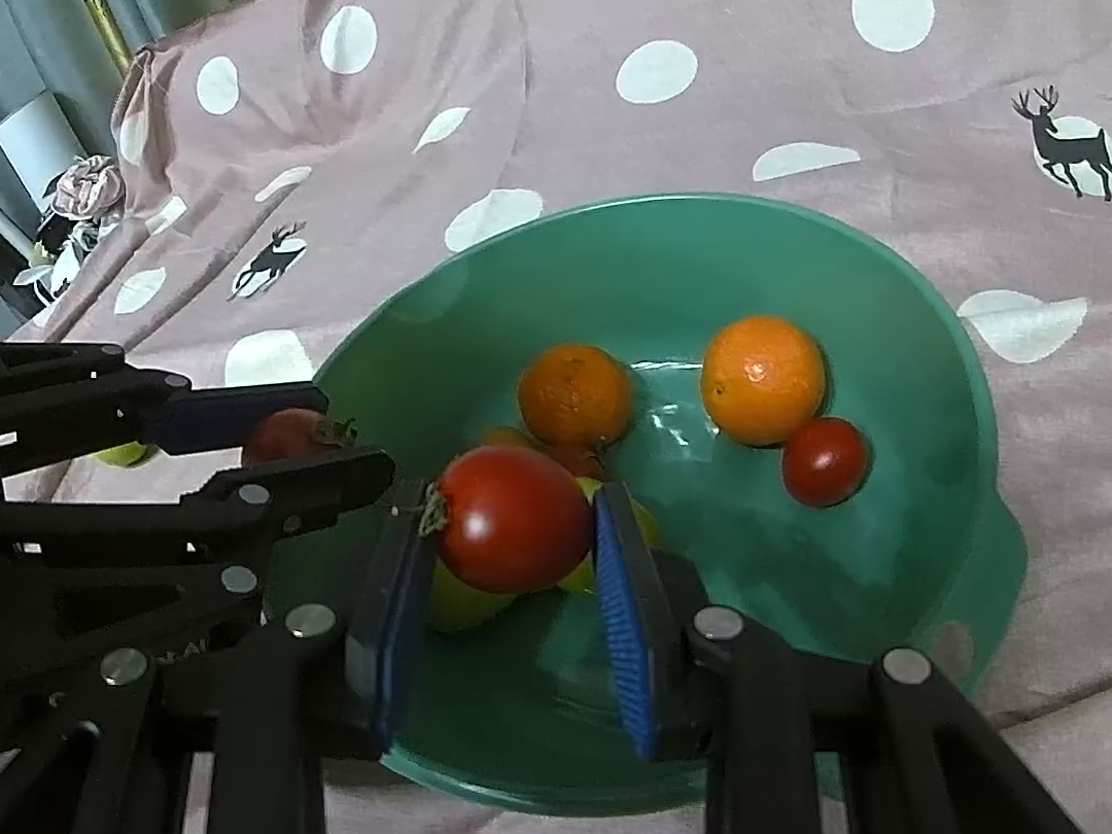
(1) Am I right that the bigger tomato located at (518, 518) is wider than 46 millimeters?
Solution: No
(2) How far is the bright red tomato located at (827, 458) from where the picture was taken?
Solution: It's about 18.4 centimeters away.
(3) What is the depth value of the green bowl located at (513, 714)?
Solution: 16.5 centimeters or so.
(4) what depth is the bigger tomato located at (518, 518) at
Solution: Depth: 10.4 centimeters.
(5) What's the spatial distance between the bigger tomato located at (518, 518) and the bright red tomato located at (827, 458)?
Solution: Just about 12.8 centimeters.
